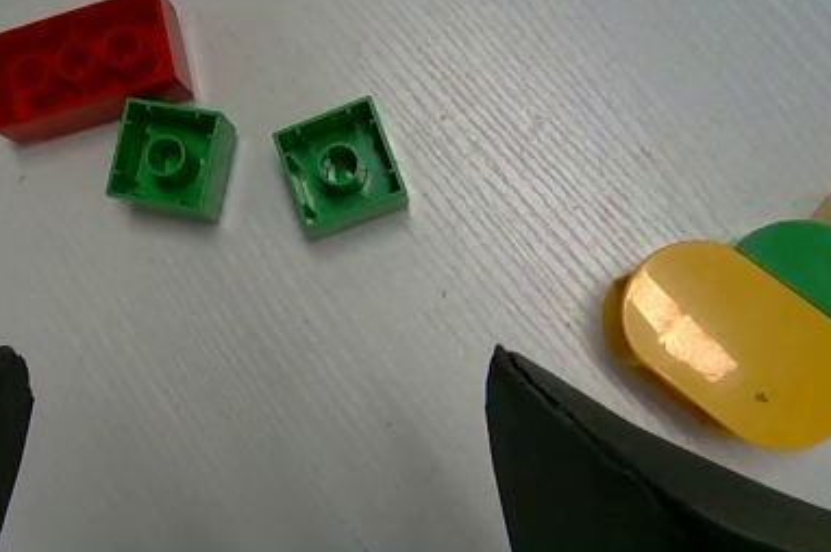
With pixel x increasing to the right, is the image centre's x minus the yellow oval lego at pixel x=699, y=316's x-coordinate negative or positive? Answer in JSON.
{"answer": "negative"}

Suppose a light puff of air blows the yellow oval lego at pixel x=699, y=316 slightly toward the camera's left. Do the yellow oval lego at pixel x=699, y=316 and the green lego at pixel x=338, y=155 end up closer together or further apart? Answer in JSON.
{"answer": "closer together"}

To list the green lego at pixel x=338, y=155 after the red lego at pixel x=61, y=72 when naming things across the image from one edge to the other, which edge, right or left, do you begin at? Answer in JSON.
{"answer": "left"}

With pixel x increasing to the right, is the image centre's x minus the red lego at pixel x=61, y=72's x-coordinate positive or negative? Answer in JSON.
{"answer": "positive"}

